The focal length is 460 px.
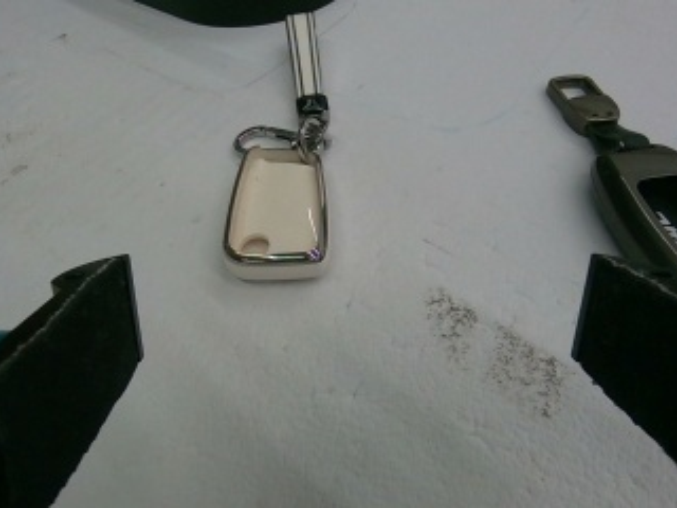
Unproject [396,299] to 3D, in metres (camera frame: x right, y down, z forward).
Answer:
(0.021, 0.017, 0.170)

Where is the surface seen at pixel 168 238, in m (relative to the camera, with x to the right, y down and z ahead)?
(-0.073, -0.007, 0.192)

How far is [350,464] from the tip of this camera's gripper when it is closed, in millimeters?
60

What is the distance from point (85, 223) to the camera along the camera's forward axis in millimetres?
200

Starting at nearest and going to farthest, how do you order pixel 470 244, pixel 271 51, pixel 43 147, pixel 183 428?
pixel 183 428 → pixel 470 244 → pixel 43 147 → pixel 271 51

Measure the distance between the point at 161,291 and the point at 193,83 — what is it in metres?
0.146

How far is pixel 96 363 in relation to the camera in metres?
0.075

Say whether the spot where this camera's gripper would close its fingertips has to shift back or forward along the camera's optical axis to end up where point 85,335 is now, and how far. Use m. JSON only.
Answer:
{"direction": "back", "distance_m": 0.040}

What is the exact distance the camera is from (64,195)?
0.212 metres

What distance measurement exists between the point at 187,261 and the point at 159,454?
75 mm

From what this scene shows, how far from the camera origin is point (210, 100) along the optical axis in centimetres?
25.3

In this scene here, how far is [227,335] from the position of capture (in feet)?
0.533

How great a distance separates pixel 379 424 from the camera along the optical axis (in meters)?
0.142

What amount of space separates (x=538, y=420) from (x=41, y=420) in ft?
0.431

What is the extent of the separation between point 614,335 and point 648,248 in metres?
0.099

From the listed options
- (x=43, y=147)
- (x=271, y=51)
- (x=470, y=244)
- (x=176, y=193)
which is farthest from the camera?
(x=271, y=51)

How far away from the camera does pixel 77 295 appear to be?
71mm

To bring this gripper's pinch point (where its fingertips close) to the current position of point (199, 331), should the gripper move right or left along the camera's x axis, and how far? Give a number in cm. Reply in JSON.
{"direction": "left", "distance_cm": 5.1}

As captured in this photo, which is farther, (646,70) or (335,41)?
(335,41)

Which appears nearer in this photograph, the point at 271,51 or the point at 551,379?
the point at 551,379

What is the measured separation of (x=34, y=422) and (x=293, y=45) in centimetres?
24.7

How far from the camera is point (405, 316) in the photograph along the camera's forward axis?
165 mm

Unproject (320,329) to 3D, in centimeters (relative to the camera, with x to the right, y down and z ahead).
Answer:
(-0.7, 2.7, 16.3)

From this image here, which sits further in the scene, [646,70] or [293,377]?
[646,70]

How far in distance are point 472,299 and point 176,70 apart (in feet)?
0.727

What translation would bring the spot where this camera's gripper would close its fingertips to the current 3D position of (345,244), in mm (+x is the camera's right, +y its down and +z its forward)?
(2, -10, 73)

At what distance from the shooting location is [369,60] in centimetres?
26.9
